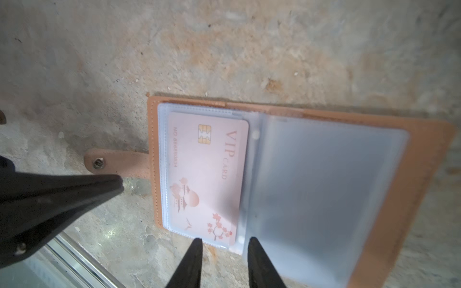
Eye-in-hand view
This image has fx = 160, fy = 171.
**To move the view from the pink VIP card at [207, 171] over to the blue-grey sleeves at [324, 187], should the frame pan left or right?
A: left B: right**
B

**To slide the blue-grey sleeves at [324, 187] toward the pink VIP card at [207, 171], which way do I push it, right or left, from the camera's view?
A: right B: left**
B

